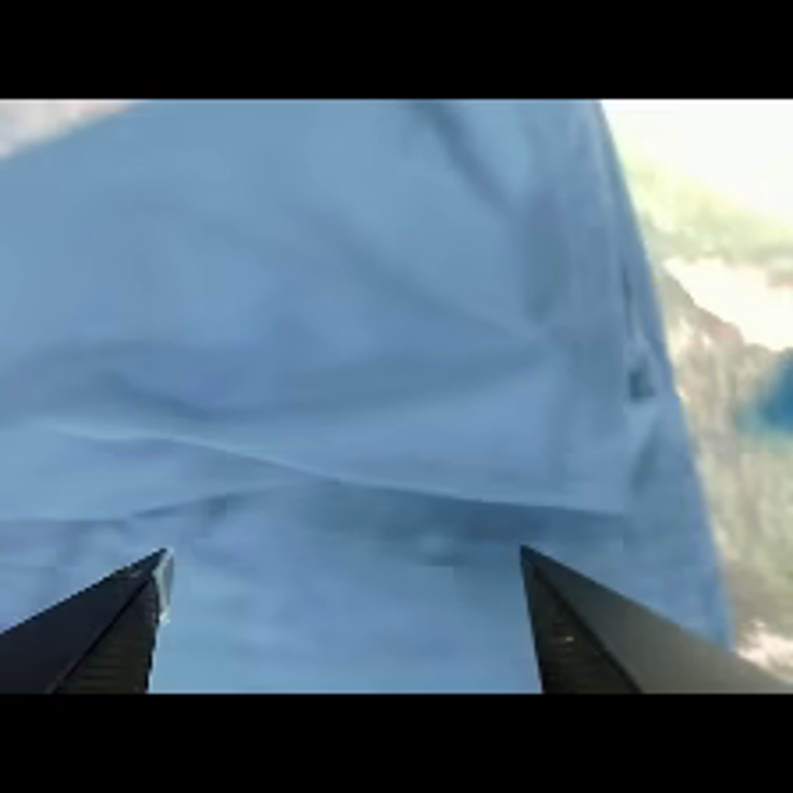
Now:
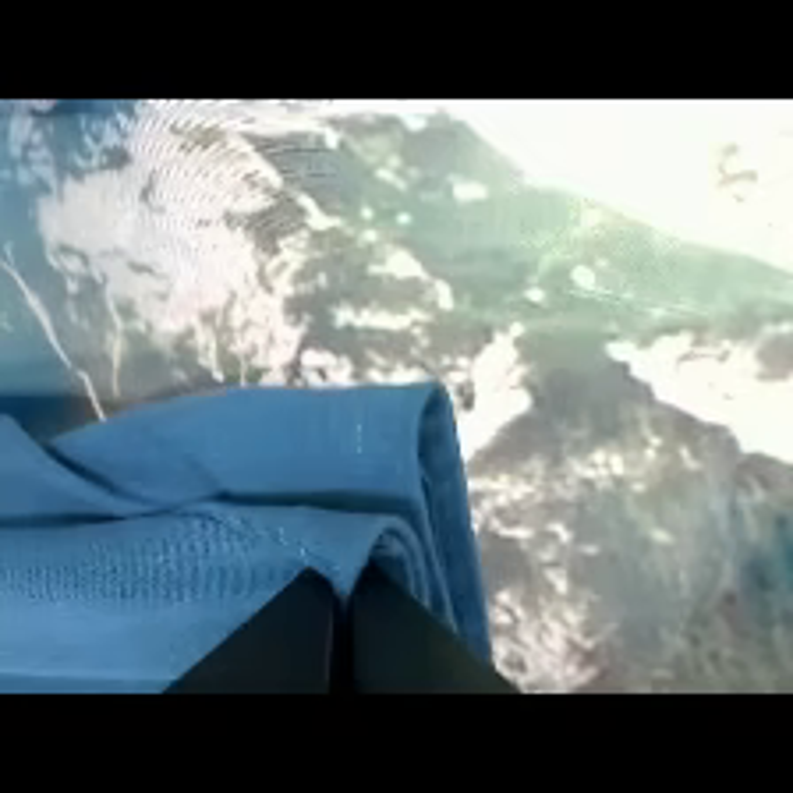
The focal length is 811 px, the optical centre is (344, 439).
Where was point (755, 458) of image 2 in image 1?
[753, 344]
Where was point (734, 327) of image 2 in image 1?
[755, 250]
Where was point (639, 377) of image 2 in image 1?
[682, 281]
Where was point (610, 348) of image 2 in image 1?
[666, 259]
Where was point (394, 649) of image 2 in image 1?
on the gripper
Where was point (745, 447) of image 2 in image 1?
[747, 336]
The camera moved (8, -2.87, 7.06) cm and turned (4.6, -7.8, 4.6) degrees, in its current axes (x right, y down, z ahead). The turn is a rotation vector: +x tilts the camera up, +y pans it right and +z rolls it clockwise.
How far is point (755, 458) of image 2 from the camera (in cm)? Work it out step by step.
Match in image 1: (753, 344)
Lens distortion: small
Without the rotation = (753, 344) rotated by (-4.6, 7.8, -4.6) degrees = (891, 365)
Shift in x = 891 - 755 = 136 px
Pixels from centre = 891 - 344 = 547 px
Depth = (focal length * move right - pixels from centre * move ahead) / shift = (811 * 8 - 547 * 7.06) / 136 = (6488 - 3861.82) / 136 = 2626.18 / 136 = 19.3 cm
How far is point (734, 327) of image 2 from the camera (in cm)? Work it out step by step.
Match in image 1: (755, 250)
Lens distortion: small
Without the rotation = (755, 250) rotated by (-4.6, 7.8, -4.6) degrees = (880, 266)
Shift in x = 880 - 734 = 146 px
Pixels from centre = 880 - 344 = 536 px
Depth = (focal length * move right - pixels from centre * move ahead) / shift = (811 * 8 - 536 * 7.06) / 146 = (6488 - 3784.16) / 146 = 2703.84 / 146 = 18.5 cm
